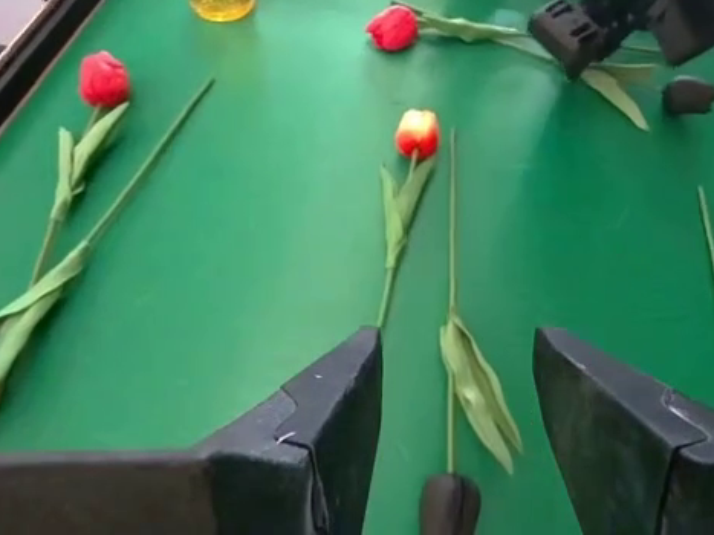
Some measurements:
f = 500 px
If the photo were mistakenly rotated 180 degrees and then flipped left-to-right, which side of centre would the leaf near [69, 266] be on, right or left? Left.
Which thirds line could the leaf reach without crossing the centre of the frame: left or right? Left.
